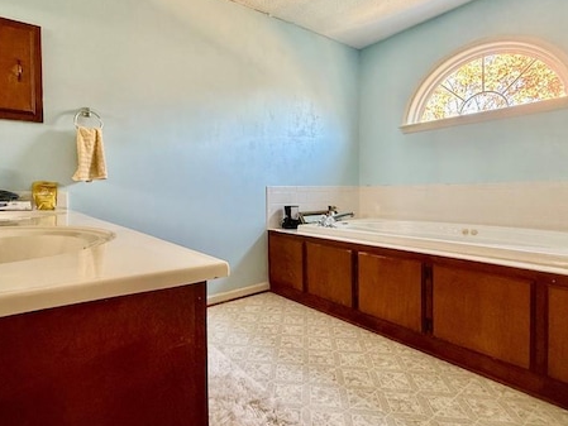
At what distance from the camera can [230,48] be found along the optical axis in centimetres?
270

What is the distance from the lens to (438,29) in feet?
10.2

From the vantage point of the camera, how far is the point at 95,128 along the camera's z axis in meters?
2.01

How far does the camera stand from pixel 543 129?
261 centimetres

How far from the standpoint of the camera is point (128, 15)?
83.8 inches

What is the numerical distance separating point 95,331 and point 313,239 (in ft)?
7.70

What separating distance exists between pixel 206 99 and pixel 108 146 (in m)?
0.89

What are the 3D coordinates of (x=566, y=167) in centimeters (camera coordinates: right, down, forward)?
(204, -35, 254)

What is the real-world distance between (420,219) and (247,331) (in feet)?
6.80

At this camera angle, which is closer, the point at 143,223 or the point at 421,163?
the point at 143,223

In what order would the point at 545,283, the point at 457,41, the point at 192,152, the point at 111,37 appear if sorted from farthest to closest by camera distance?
1. the point at 457,41
2. the point at 192,152
3. the point at 111,37
4. the point at 545,283

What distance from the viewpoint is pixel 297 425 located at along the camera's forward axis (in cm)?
141

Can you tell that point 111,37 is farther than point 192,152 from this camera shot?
No

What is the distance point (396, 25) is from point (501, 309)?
9.13 feet

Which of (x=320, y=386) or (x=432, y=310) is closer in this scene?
(x=320, y=386)

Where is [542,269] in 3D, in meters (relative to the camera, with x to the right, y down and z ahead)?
(1.24, 0.27, 1.70)

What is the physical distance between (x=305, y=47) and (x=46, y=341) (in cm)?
344

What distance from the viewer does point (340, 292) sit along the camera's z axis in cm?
257

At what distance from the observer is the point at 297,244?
287 cm

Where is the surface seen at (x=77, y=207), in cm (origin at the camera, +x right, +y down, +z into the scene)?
(-137, -4, 201)

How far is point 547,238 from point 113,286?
2.90 m

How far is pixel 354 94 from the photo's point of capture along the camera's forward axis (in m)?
3.79

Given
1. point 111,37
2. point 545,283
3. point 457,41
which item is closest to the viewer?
point 545,283
